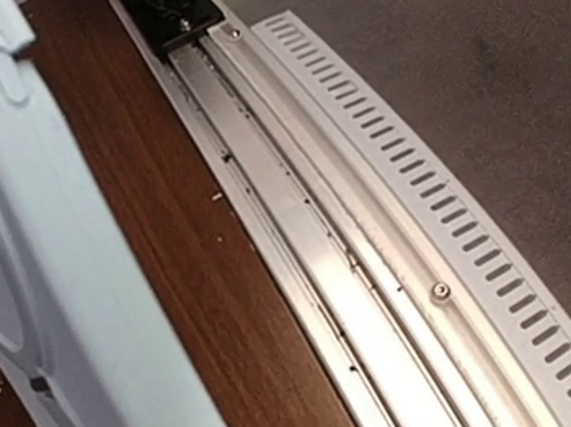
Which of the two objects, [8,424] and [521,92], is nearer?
[8,424]

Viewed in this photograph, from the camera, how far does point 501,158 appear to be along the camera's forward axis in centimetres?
33.5

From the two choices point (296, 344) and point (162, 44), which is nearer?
point (296, 344)

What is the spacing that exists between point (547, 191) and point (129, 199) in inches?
10.81

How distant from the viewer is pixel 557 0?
414 mm

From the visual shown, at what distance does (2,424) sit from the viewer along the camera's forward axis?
28.5cm

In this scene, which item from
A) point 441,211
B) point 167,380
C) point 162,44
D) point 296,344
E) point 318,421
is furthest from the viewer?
point 162,44

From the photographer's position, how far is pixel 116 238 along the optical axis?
6.8 cm

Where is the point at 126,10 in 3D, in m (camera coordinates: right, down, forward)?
(-0.152, -0.203, 0.503)

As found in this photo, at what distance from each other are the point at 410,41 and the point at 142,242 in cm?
25.2

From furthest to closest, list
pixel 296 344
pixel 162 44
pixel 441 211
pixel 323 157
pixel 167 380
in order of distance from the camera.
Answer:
pixel 162 44 → pixel 323 157 → pixel 441 211 → pixel 296 344 → pixel 167 380

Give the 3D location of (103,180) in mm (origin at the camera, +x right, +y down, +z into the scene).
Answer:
(-131, -25, 383)

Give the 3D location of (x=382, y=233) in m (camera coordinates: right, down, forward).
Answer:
(0.057, 0.012, 0.319)

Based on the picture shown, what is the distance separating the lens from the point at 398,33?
0.41 metres

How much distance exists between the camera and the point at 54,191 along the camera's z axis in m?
0.07

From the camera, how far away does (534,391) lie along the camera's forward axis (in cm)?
25.3

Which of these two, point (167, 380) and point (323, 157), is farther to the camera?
point (323, 157)

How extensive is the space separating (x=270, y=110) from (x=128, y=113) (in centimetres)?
11.6

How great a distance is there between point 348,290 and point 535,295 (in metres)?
0.11

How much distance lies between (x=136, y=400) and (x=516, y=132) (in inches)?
13.25

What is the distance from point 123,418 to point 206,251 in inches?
10.58

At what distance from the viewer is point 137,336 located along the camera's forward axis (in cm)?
6.7

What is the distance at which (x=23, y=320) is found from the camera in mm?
77
